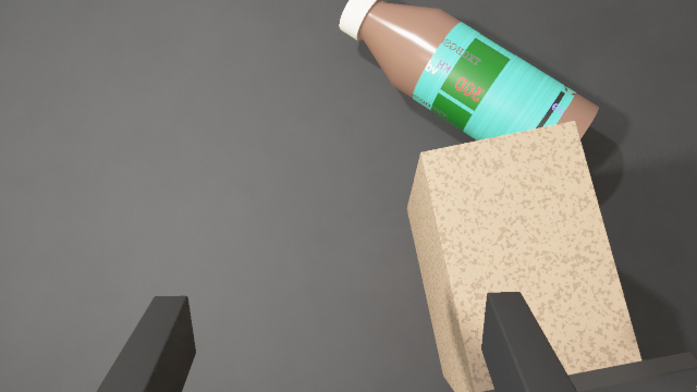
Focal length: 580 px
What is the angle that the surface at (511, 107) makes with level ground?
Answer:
21°.
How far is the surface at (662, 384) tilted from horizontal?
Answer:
42°.
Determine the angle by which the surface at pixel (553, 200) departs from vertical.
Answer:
90°.
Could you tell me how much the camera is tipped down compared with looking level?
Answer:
80°.
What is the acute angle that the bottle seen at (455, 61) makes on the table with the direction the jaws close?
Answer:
36°.
